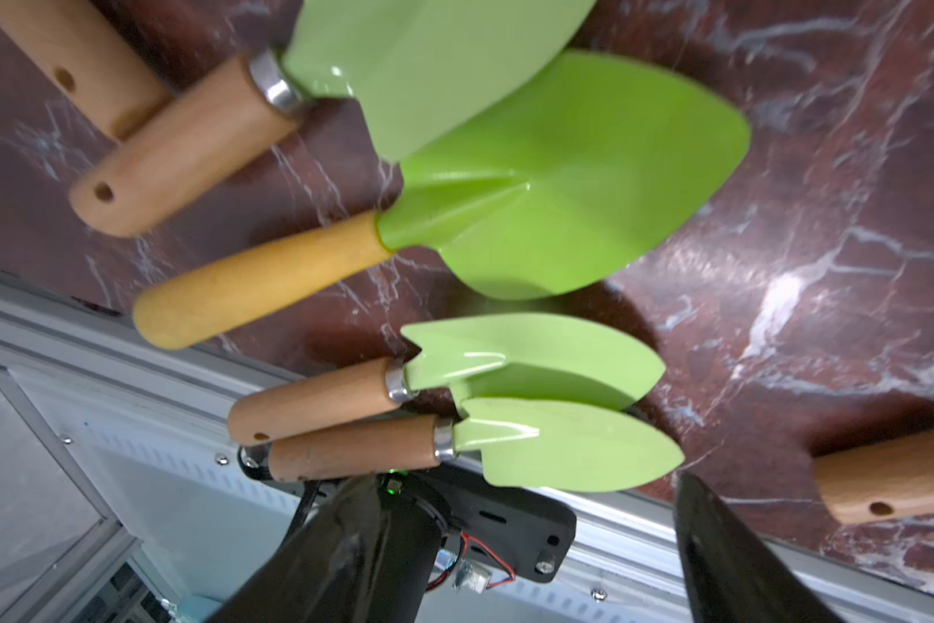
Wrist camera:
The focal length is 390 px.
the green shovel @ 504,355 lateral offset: 0.008 meters to the left.
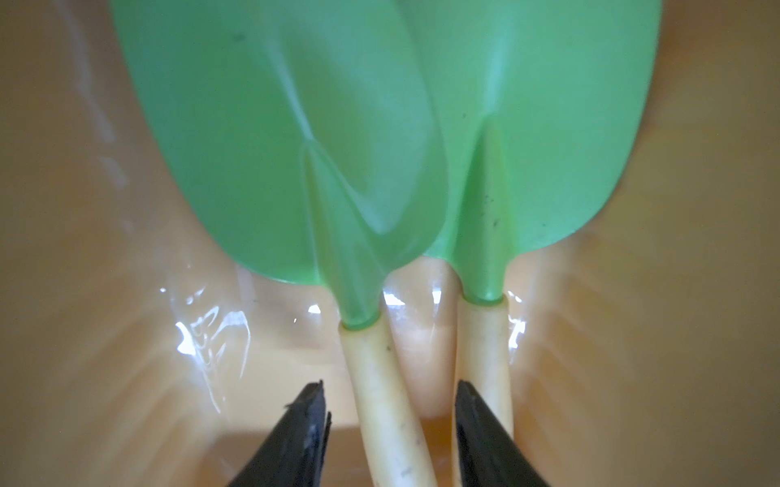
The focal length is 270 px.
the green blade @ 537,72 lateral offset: 0.036 meters to the right.
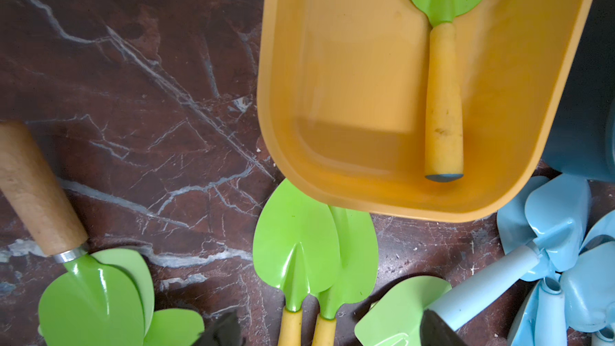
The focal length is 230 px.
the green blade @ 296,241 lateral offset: 0.026 meters to the left.
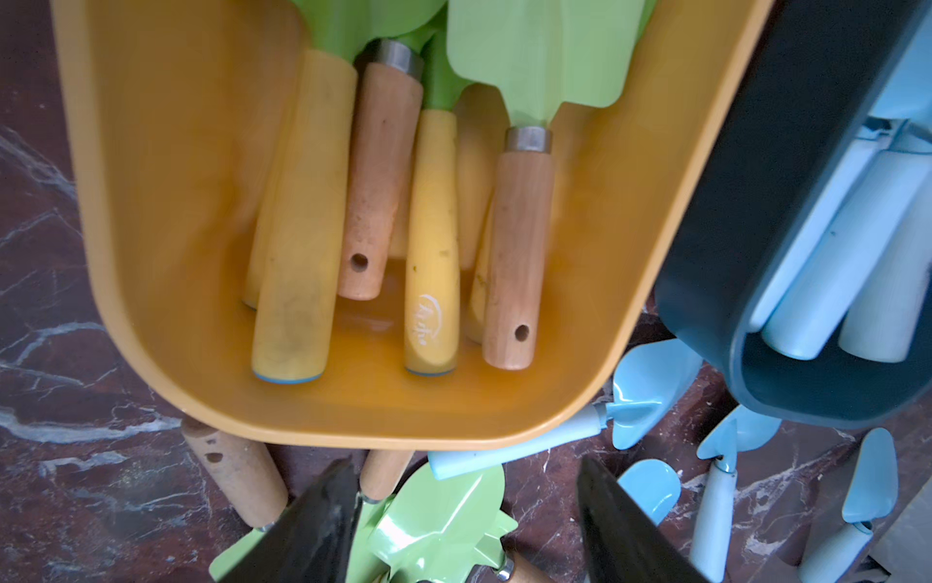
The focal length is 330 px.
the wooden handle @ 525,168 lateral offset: 0.023 meters to the right.
